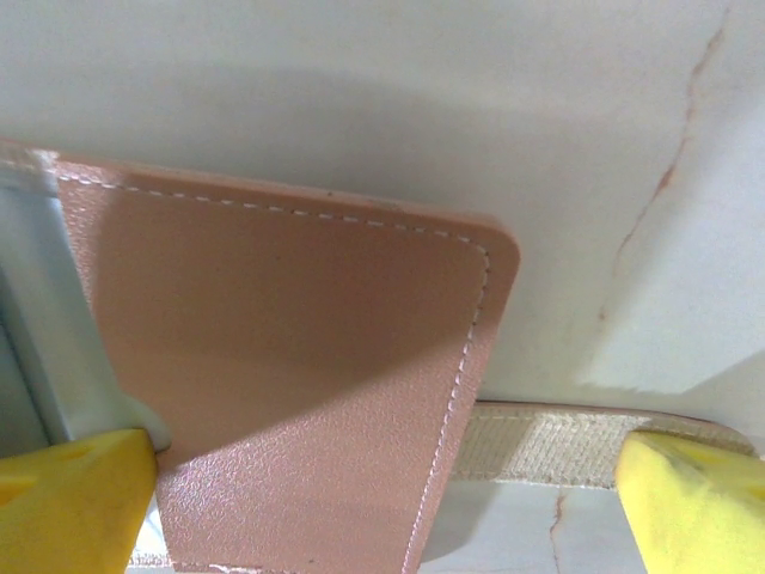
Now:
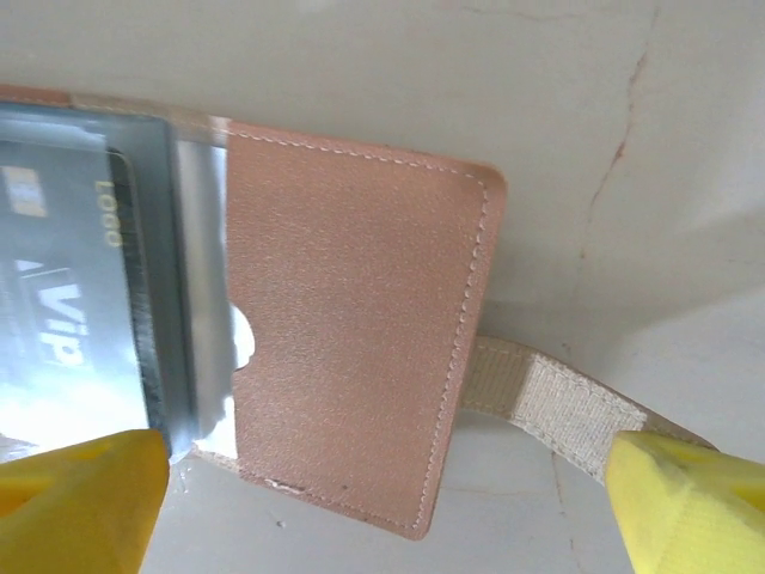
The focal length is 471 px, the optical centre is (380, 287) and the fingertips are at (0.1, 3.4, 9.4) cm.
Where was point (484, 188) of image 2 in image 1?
[486, 256]
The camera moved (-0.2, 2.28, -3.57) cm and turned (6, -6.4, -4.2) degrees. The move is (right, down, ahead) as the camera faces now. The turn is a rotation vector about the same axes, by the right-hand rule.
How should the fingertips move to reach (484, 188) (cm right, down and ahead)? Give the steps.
Same point in image 1: (486, 256)
Lens distortion: small
Corrected for the turn = (486, 256) rotated by (-6, 6.4, 4.2) degrees = (543, 315)
Disparity in y = 315 − 188 = 127 px
Pixels from centre = 315 − 287 = 28 px
Depth = (focal length × move down − pixels from centre × move ahead) ÷ disparity = (471 × 2.28 − 28 × (-3.57)) ÷ 127 = (1073.88 − (-99.96)) ÷ 127 = 1173.84 ÷ 127 = 9.2 cm
Right of the camera = (x − centre x) × depth ÷ focal length = (484 − 380) × 9.2 ÷ 471 = 2.0 cm
Down from the camera = (y − centre y) × depth ÷ focal length = (188 − 287) × 9.2 ÷ 471 = -1.9 cm
From the fingertips = (right, down, depth) − fingertips = (2.0, -1.9, 9.2) − (0.1, 3.4, 9.4) = (1.9, -5.3, -0.2) cm
Between the fingers? no
